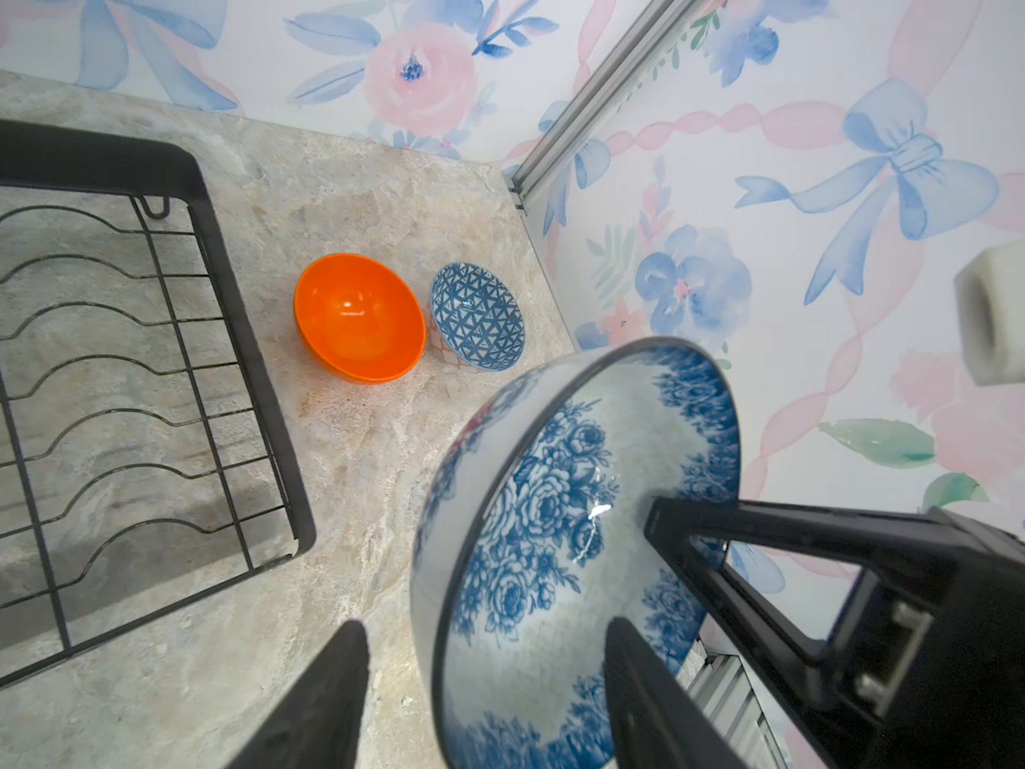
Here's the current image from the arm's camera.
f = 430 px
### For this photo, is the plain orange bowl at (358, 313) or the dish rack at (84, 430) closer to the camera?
That's the dish rack.

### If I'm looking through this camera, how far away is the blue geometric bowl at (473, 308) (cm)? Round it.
That's 49 cm.

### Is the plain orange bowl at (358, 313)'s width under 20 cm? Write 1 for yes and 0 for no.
1

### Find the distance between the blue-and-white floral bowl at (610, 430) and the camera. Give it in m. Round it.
The blue-and-white floral bowl at (610, 430) sits about 0.15 m away.

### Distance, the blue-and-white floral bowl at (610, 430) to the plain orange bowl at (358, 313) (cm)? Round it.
30 cm or so.

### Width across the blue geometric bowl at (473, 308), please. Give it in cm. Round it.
I'd put it at 9 cm.

